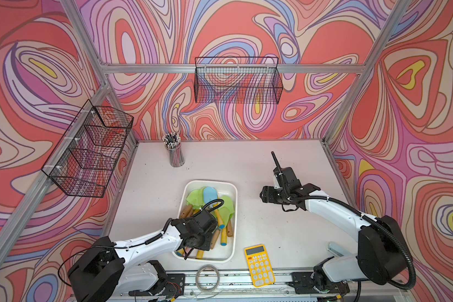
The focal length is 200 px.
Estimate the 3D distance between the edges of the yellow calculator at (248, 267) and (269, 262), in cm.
8.6
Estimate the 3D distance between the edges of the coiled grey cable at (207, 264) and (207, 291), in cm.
9.3
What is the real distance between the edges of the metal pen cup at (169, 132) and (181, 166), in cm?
19.5
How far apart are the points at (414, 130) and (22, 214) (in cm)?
122.7
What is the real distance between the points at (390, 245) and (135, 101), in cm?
114.4
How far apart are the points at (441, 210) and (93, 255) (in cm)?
96.1
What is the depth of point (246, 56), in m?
0.90
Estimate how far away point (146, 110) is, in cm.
109.5
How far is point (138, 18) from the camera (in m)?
0.78
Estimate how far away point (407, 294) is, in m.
0.73
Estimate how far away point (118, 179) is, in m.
1.09
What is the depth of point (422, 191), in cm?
66.4
